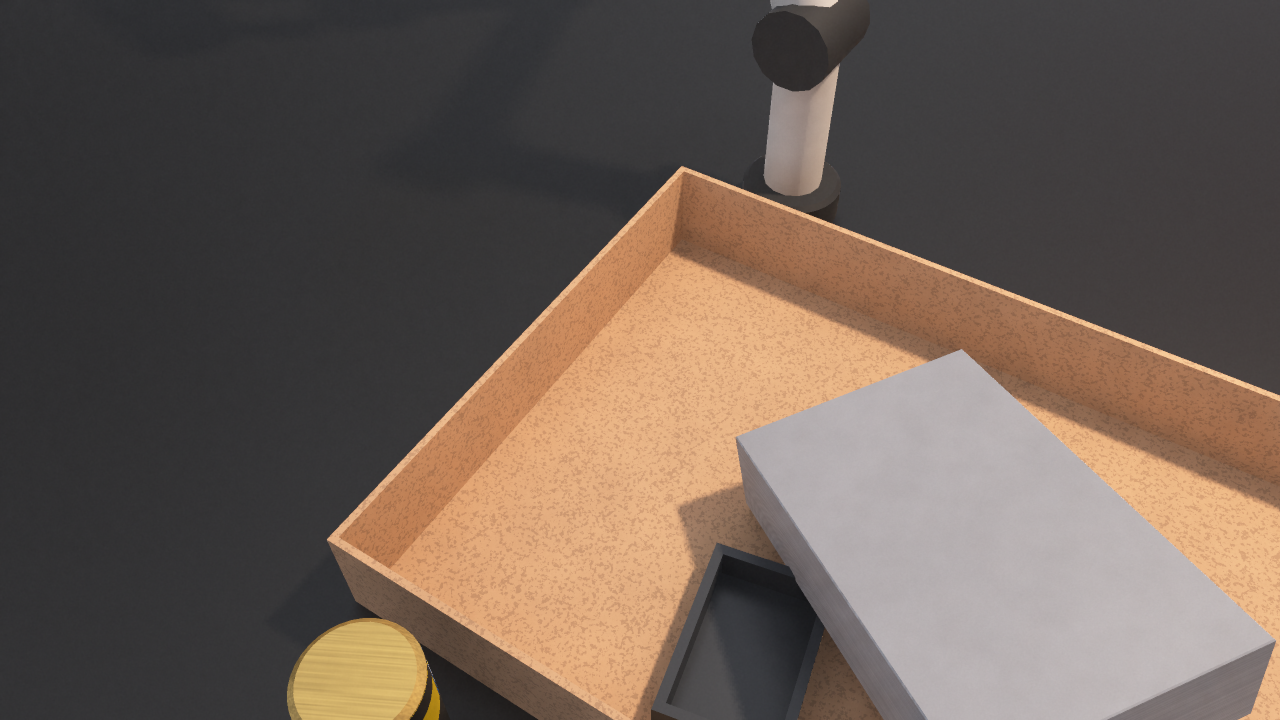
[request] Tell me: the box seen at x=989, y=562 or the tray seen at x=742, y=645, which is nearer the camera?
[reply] The box.
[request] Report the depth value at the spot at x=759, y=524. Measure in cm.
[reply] 67.3cm.
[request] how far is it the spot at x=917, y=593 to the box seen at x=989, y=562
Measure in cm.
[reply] 4.3cm.
